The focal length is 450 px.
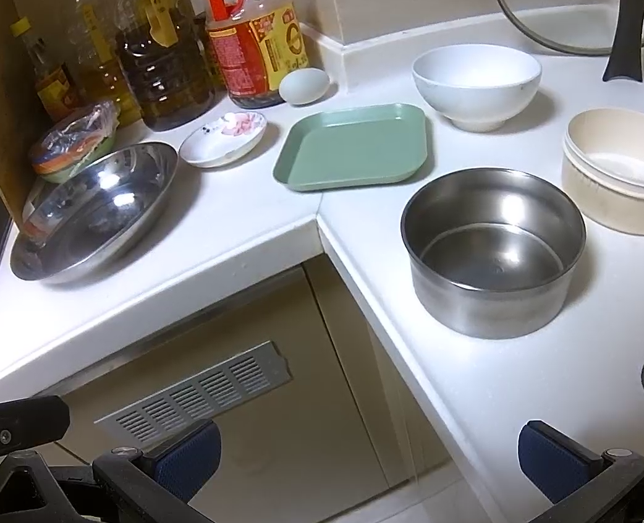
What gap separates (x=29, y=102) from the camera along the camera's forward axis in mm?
607

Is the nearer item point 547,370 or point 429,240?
point 547,370

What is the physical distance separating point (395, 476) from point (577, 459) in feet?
2.821

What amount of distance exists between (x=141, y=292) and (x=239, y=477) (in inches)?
15.82

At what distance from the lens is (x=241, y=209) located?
0.415 metres

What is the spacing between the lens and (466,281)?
11.76 inches

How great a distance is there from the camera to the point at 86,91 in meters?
0.648

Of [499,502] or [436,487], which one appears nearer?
[499,502]

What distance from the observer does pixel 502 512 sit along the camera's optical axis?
0.187 meters

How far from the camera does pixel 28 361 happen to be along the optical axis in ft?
1.153

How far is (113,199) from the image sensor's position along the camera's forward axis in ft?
1.603

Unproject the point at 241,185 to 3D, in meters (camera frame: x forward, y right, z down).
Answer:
(0.444, -0.078, -0.074)

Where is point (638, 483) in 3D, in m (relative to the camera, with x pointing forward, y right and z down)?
(0.064, 0.058, 0.040)

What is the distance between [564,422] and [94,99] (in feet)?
2.478

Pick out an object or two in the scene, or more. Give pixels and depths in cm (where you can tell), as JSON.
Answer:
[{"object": "deep steel bowl", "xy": [494, 251], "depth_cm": 31.1}, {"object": "cream bowl", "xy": [627, 170]}, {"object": "white bowl", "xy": [476, 84]}, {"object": "small flowered saucer", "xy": [224, 138], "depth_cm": 52.5}, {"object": "green square plate", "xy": [355, 146], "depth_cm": 44.3}, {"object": "wide steel dish", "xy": [99, 211], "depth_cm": 48.3}]

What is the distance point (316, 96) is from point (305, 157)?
13.5cm

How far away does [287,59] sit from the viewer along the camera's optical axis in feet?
1.748

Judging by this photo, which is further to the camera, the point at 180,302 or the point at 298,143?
the point at 298,143
